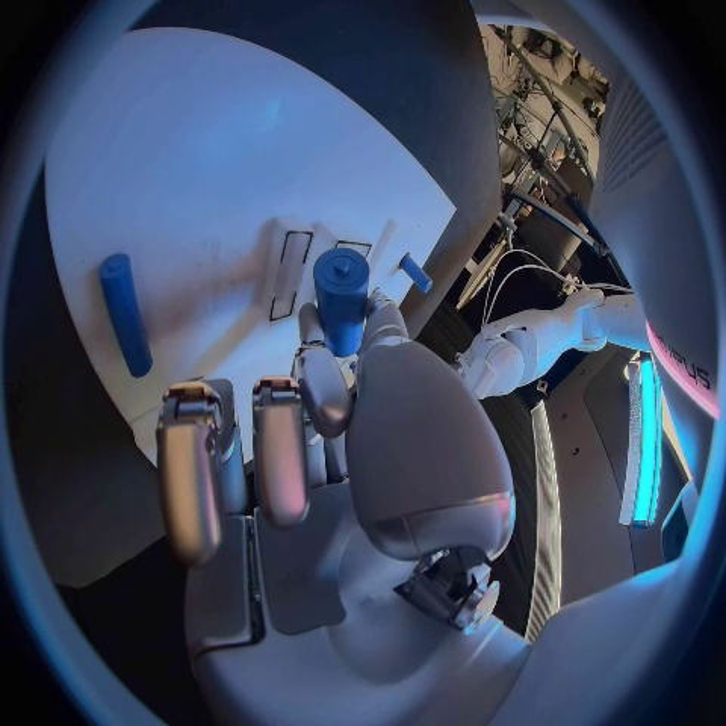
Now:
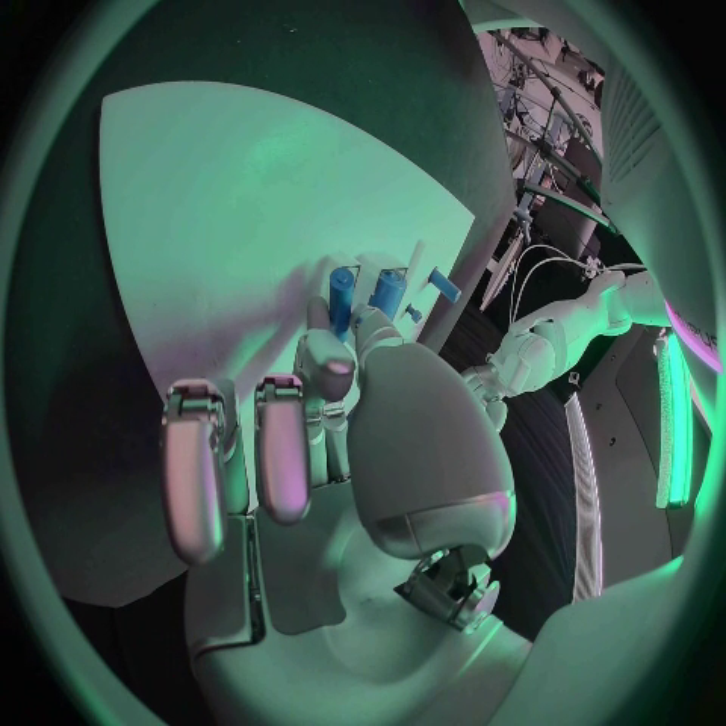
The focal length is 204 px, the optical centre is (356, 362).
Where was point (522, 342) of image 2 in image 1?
[492, 346]
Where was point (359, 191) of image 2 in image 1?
[318, 149]
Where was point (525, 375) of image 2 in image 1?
[491, 380]
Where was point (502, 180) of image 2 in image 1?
[489, 179]
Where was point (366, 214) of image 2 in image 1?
[326, 177]
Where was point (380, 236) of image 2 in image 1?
[342, 206]
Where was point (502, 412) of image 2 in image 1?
hidden
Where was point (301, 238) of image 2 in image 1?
[244, 194]
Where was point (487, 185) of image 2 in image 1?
[473, 179]
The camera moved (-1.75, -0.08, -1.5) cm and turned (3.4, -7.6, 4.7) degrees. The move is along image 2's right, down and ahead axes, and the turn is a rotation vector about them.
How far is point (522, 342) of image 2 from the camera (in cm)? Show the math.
Match in image 1: (492, 346)
Lens distortion: too large to triangulate
Depth by eye ≈ 29.3 cm
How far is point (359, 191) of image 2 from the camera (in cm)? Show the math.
Match in image 1: (318, 149)
Lens distortion: too large to triangulate
Depth by eye ≈ 10.8 cm
